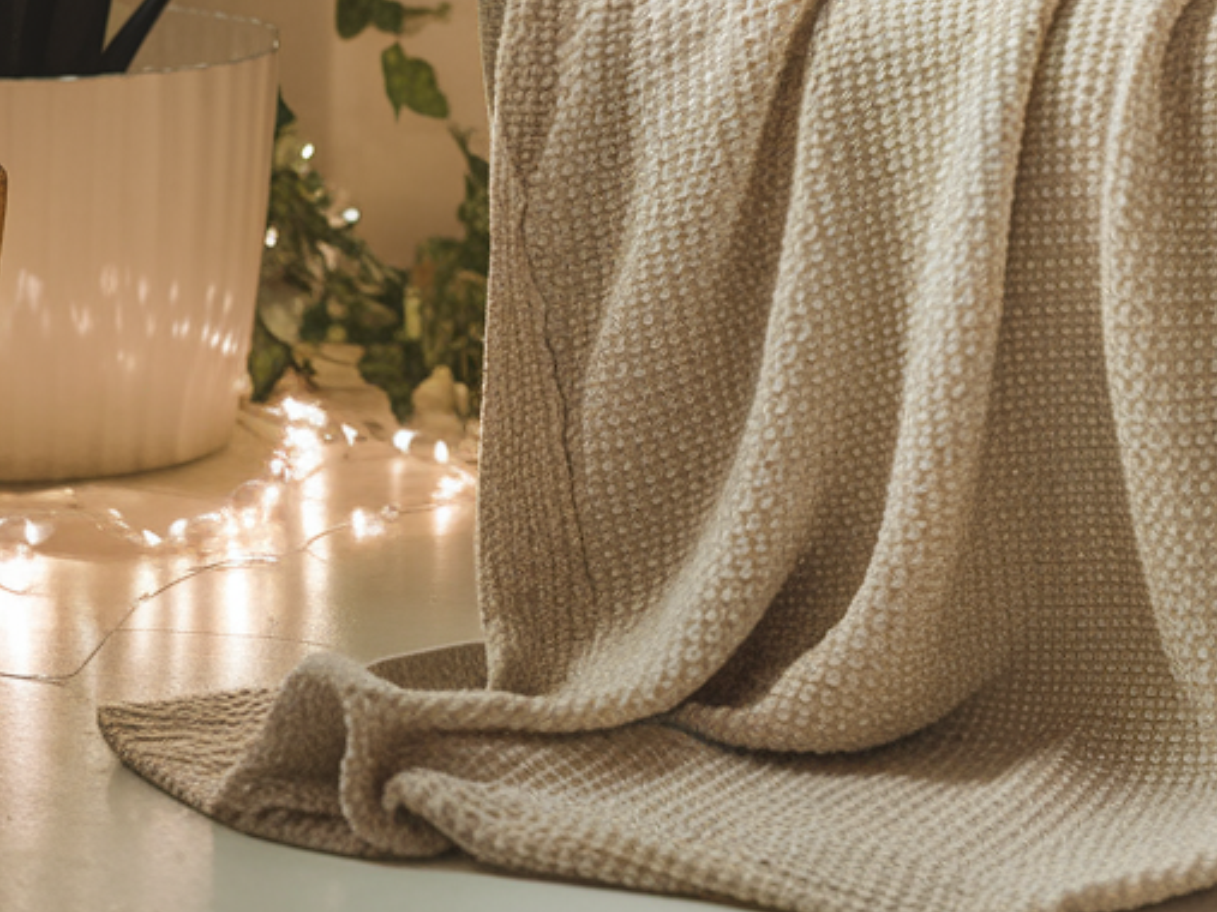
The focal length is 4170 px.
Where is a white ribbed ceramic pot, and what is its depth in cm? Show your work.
Pixel: (123, 253)
Edges: (78, 478), (171, 10)
Size in pixels = √((171 − 78)² + (478 − 10)²) = 477 px
Real size ≈ 26.6 cm
Distance from the camera = focal length × real size / size in pixels = 4170 × 26.6 / 477 = 232.5 cm
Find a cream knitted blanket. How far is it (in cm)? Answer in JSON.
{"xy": [1018, 337], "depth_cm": 190.4}
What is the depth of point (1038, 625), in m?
1.923
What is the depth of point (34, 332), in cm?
230.6
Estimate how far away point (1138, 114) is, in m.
1.860
